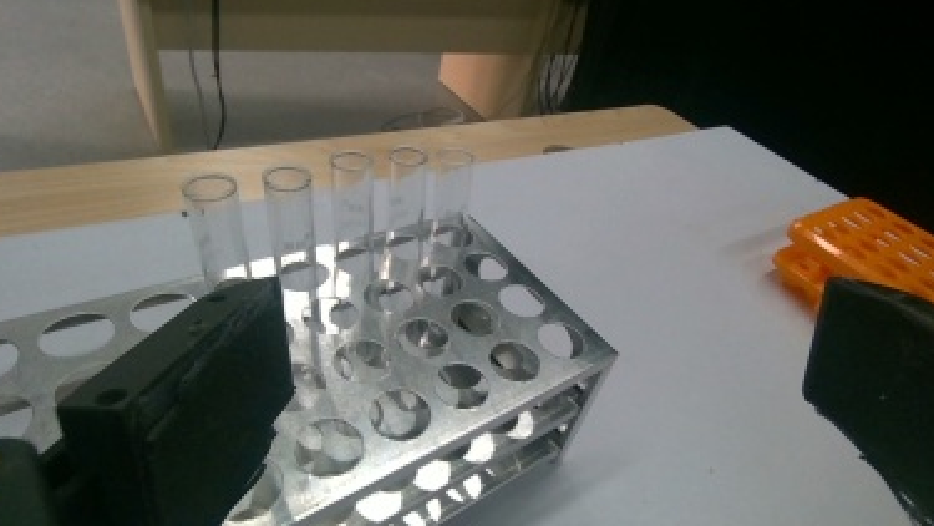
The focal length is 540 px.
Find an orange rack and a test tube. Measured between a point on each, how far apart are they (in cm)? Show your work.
Orange rack: at (855, 243), depth ≈ 38.4 cm
Test tube: at (210, 190), depth ≈ 16.0 cm
Offset across the image ≈ 34.4 cm
Depth offset = 38.4 − 16.0 = 22.4 cm
Straight-line distance = √(offset across the image² + depth offset²) = √(34.4² + 22.4²) = 41.1 cm
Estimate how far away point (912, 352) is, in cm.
7.3
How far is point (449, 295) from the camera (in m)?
0.210
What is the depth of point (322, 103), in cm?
199.1
